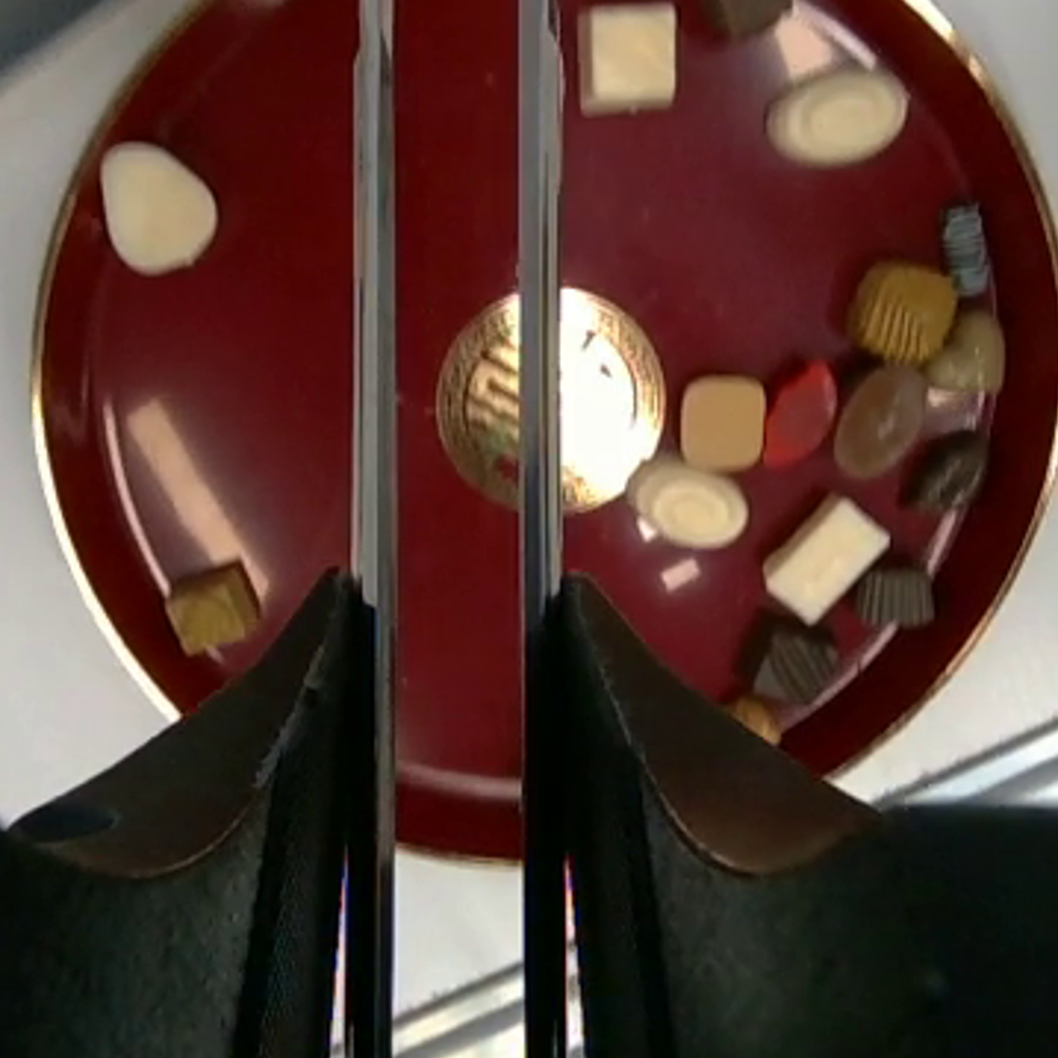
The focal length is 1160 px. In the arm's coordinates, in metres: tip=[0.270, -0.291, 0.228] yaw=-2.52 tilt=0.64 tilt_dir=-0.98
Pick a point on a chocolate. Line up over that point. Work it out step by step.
Chocolate: pixel (947, 475)
Where the gripper would land: (446, 357)
Gap right in the image ≈ 0.155 m
Gap up in the image ≈ -0.036 m
Image right, in the arm's axes = (cos(yaw), sin(yaw)) = (cos(-2.52), sin(-2.52)) = (-0.813, -0.582)
Image up, in the arm's axes = (-sin(yaw), cos(yaw)) = (0.582, -0.813)
Move = gap right × image right + gap up × image up = 0.155 × (-0.813, -0.582) + (-0.036) × (0.582, -0.813) = (-0.147, -0.061) m
Target = tip + move = (0.270, -0.291) + (-0.147, -0.061) = (0.123, -0.352) m
Length of the move = √((-0.147)² + (-0.061)²) = 0.159 m
Lined up already (within 0.02 m)? 0.159 ≥ 0.02, so no
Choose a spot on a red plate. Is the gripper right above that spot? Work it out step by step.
Red plate: pixel (190, 387)
Where the gripper would land: (446, 357)
Gap right in the image ≈ -0.078 m
Gap up in the image ≈ -0.009 m
Image right, in the arm's axes = (cos(yaw), sin(yaw)) = (cos(-2.52), sin(-2.52)) = (-0.813, -0.582)
Image up, in the arm's axes = (-sin(yaw), cos(yaw)) = (0.582, -0.813)
Move = gap right × image right + gap up × image up = -0.078 × (-0.813, -0.582) + (-0.009) × (0.582, -0.813) = (0.058, 0.053) m
Target = tip + move = (0.270, -0.291) + (0.058, 0.053) = (0.328, -0.238) m
Length of the move = √(0.058² + 0.053²) = 0.079 m
Lined up (within 0.02 m)? 0.079 ≥ 0.02, so no
